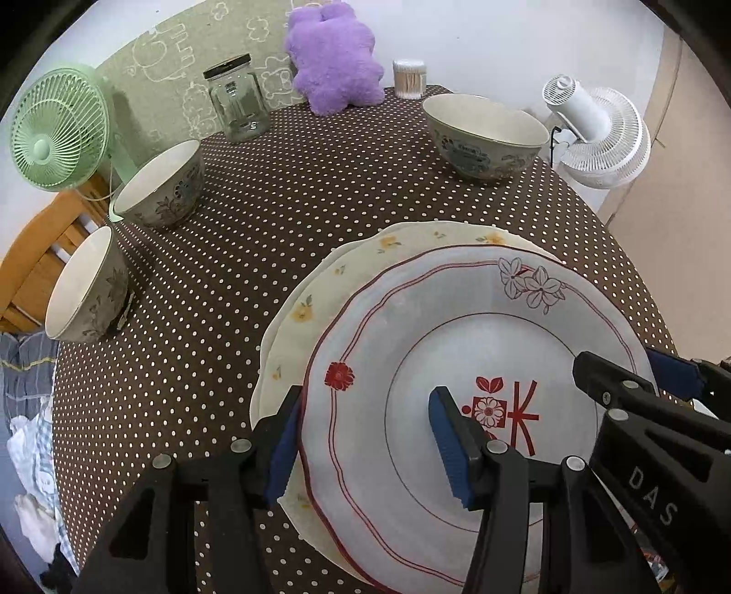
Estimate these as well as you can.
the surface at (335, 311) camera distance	0.140 m
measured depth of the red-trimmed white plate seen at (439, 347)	0.136 m
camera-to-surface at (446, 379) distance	0.129 m
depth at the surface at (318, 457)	0.093 m
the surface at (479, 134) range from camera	0.237 m
